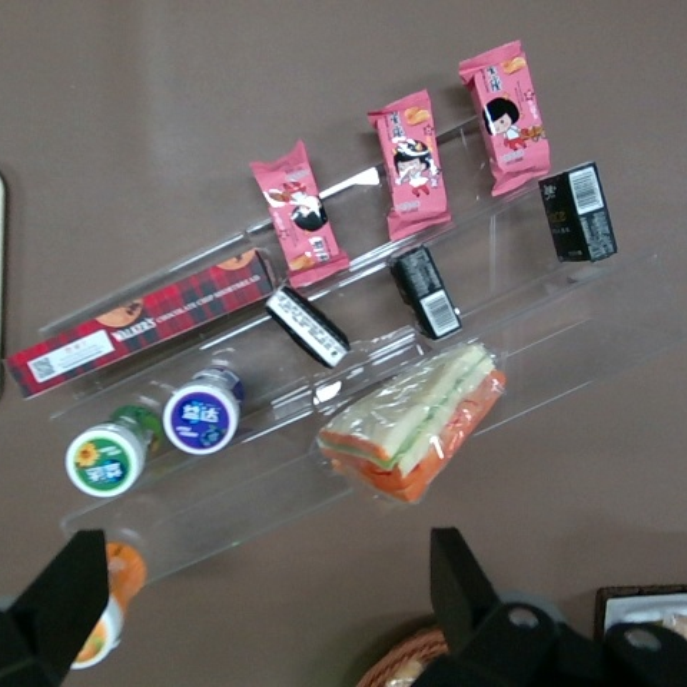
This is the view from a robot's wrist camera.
> Measure the sideways offset of the small black packet near [574, 193] from the jaws. I need it in meters.
0.211 meters right.
> Measure the sideways offset of the sandwich near [402, 432] from the jaws. I need it in meters.
0.067 meters right.
> In the approach direction, what's the distance between the fingertips and the small black packet near [574, 193]? I need it in meters.
0.284 meters.
> Advance the TCP 0.07 meters along its approach direction: would it remain short of the sandwich near [402, 432]?
Yes.
> The small black packet near [574, 193] relative to the end effector axis, up/down, as seen from the wrist camera? I need it in meters.
0.133 meters up.
